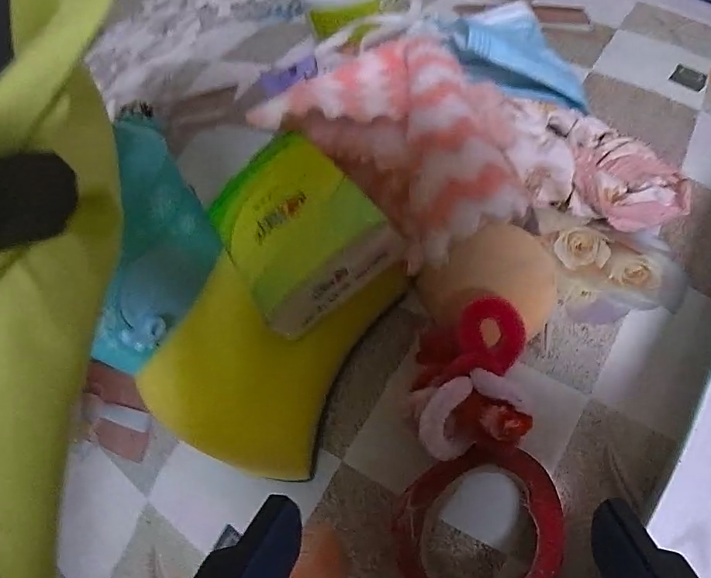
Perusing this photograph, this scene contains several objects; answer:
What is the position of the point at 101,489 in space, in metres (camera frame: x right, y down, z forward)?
(-0.123, 0.085, 0.185)

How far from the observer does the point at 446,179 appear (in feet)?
0.429

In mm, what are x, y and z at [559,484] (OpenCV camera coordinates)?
(66, 63, 136)

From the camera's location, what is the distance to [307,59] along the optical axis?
21.9 cm

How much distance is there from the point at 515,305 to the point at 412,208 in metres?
0.053

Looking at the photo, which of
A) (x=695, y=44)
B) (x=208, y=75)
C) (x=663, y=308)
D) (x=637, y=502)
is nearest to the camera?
(x=637, y=502)

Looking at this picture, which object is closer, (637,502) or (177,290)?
(637,502)

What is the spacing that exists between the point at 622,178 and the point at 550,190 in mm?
29

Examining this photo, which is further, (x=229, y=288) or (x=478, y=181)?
(x=229, y=288)

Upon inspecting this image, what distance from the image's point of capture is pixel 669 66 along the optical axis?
8.82 inches

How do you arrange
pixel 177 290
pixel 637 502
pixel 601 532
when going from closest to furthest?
pixel 601 532 → pixel 637 502 → pixel 177 290

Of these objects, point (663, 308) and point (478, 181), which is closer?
point (478, 181)

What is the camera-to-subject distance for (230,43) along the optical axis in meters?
0.361

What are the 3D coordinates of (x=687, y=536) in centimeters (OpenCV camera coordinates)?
(10.5, 7.7, 11.0)

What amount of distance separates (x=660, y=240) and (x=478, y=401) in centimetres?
11.5

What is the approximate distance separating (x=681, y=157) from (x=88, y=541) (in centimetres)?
33.6

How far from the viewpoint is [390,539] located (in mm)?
143

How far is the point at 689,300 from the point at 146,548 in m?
0.244

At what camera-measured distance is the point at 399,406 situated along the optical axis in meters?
0.166

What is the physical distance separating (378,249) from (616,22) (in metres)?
0.266

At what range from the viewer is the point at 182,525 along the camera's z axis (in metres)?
0.166

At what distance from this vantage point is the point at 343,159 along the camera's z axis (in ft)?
0.517

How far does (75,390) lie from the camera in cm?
8.8
